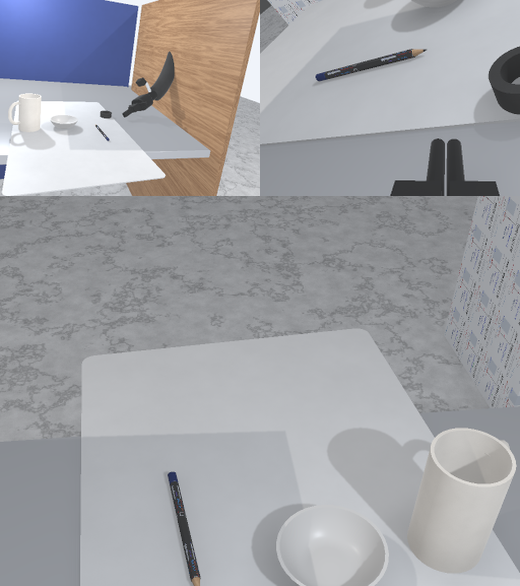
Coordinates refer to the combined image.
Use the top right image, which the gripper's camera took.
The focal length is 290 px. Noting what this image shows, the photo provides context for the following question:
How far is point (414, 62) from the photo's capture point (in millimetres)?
287

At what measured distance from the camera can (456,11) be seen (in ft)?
1.06

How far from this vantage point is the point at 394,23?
0.38m

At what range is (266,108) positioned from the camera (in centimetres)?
38.1

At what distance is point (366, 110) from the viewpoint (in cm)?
26.9

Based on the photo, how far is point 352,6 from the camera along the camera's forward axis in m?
0.52

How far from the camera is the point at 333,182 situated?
226 mm

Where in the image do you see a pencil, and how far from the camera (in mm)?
(370, 63), 317 mm

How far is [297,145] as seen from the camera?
0.29 metres
